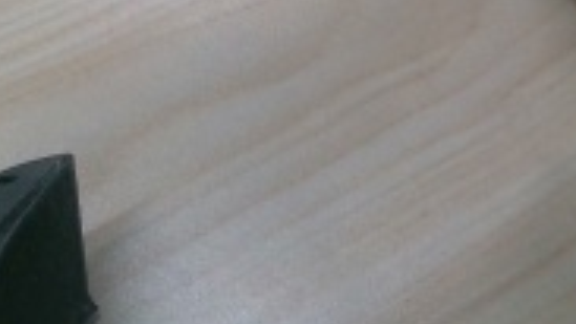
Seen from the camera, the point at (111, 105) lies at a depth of 13 centimeters.
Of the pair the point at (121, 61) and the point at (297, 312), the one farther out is the point at (121, 61).
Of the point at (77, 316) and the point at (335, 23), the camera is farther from the point at (335, 23).
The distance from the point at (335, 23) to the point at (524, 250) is 6 centimeters.
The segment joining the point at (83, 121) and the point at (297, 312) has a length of 5 centimeters.
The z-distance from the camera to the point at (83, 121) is 12 centimeters.
